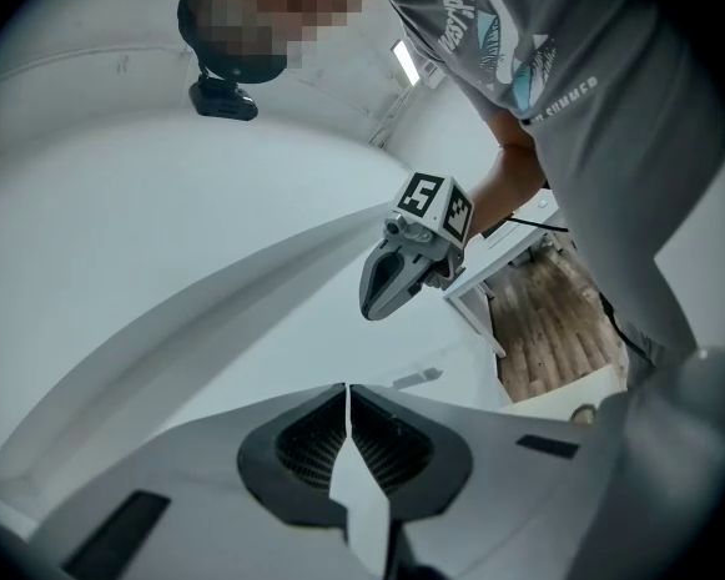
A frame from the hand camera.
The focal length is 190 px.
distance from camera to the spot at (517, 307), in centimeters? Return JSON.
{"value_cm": 142.5}
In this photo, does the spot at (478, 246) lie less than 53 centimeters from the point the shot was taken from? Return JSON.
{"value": false}
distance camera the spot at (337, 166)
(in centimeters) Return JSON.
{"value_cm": 112.1}
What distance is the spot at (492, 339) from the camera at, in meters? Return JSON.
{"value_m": 1.193}
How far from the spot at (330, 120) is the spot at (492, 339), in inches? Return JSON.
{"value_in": 121.2}
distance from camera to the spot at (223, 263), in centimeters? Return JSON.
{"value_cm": 34.2}
